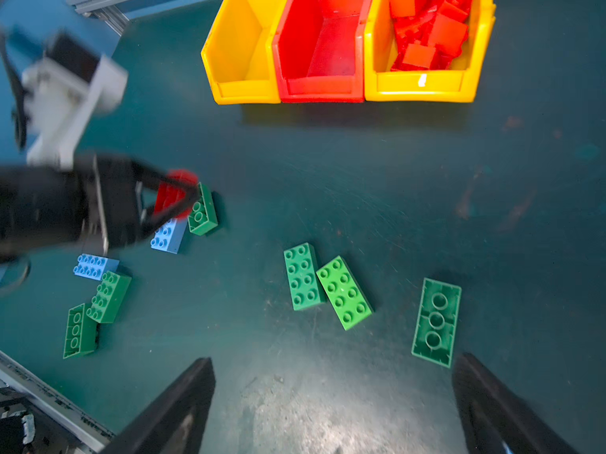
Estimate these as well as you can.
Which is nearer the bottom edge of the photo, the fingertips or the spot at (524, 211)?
the fingertips
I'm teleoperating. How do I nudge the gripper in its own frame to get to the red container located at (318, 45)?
left 0.002 m; up 0.129 m; forward 0.418 m
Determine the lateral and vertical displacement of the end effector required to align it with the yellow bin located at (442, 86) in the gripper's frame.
right 0.132 m; up 0.079 m
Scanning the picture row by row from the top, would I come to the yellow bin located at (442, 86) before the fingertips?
yes
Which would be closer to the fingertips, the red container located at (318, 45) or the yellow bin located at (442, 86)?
the yellow bin
